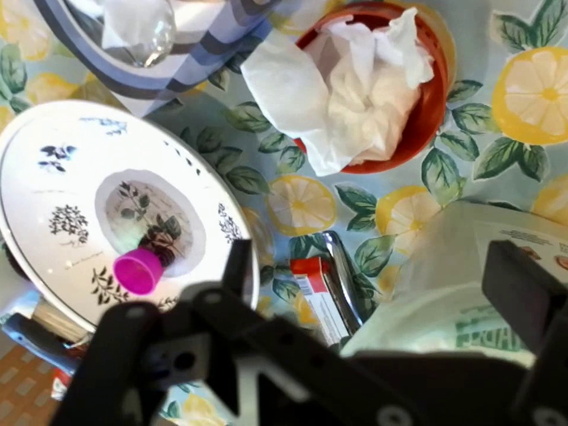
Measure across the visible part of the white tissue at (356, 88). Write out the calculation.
True size ≈ 11.4 cm
Opposite edges: (262, 112), (431, 69)
Size in pixels = √((431 − 262)² + (112 − 69)²) = 174 px
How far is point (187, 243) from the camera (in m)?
0.52
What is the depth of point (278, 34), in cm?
30.2
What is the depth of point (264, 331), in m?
0.10
